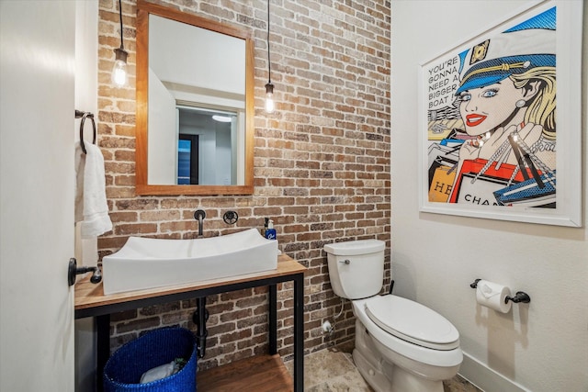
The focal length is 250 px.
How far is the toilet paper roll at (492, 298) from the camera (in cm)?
139.6
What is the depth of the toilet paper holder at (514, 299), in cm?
135.2
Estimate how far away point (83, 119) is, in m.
1.027
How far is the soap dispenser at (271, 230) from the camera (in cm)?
164.3
